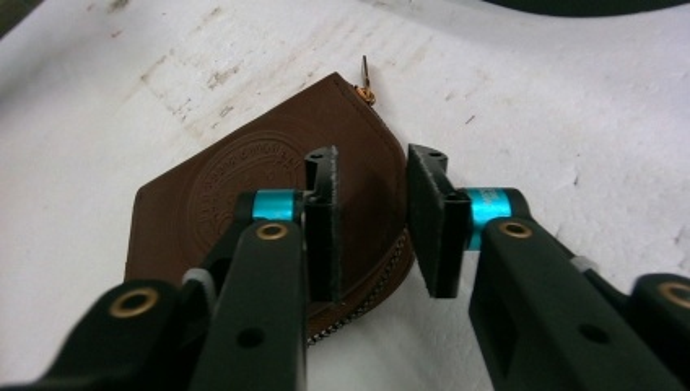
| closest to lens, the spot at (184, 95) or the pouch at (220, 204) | The pouch at (220, 204). |
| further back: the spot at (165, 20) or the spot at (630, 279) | The spot at (165, 20). |
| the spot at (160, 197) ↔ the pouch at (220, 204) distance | 3.1 centimeters. |
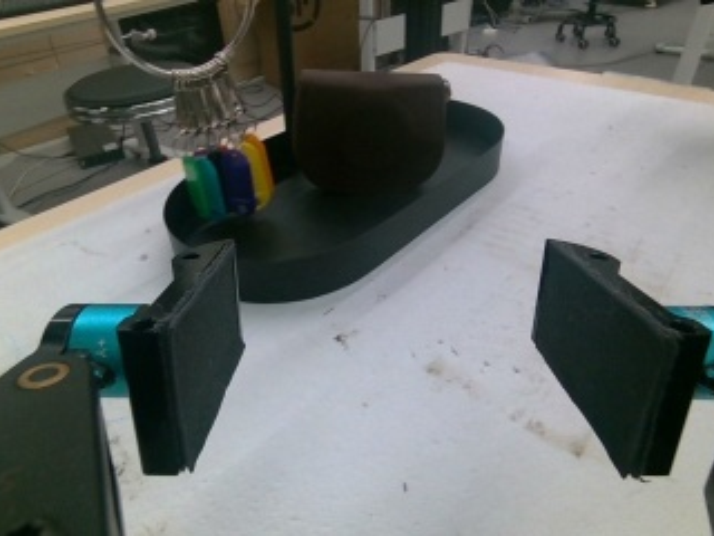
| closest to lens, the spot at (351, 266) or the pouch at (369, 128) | The spot at (351, 266). |
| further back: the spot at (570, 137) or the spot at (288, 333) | The spot at (570, 137). |
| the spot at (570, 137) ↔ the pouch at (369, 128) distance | 22.2 centimeters. |
